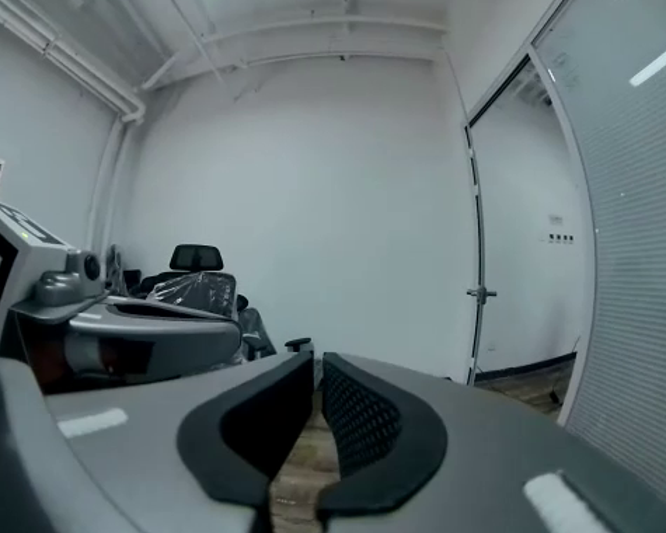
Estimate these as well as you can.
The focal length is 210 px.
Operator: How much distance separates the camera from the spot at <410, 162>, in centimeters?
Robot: 163.8
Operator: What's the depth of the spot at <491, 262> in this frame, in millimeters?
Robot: 1286
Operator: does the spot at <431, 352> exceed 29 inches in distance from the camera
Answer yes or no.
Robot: Yes
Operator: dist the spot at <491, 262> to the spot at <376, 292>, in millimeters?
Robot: 873
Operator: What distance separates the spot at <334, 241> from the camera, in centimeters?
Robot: 170.5
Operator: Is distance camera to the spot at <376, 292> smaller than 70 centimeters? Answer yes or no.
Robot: No
